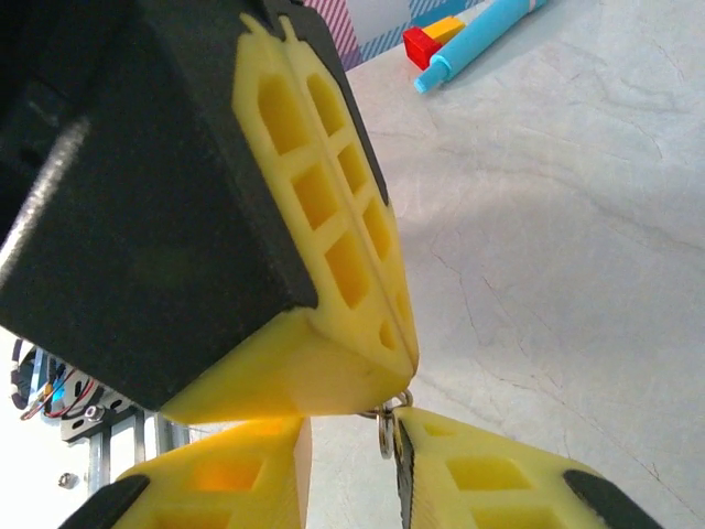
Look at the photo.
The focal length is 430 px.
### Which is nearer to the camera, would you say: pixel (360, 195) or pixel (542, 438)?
pixel (360, 195)

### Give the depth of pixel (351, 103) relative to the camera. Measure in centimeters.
8.7

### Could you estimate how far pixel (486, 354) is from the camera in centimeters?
28.5

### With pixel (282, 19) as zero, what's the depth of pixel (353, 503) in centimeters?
18.9

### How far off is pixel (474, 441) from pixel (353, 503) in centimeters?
21.5

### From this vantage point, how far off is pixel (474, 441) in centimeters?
7.3

